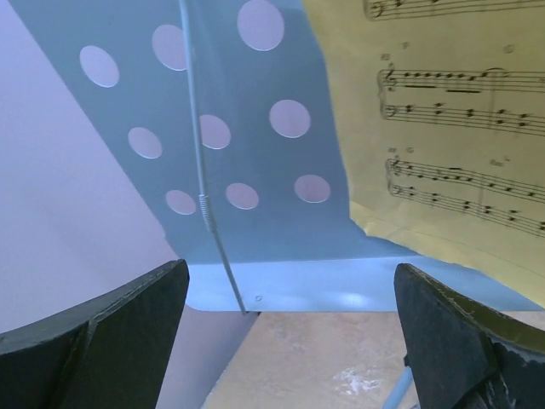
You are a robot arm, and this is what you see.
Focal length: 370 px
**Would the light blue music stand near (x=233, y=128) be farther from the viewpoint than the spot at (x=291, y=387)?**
Nope

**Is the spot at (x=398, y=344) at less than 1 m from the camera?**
Yep

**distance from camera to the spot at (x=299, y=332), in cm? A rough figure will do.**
69 cm

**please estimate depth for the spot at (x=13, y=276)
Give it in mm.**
389 mm

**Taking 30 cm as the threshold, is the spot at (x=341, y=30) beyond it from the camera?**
Nope

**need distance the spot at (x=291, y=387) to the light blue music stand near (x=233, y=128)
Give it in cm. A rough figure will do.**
56 cm

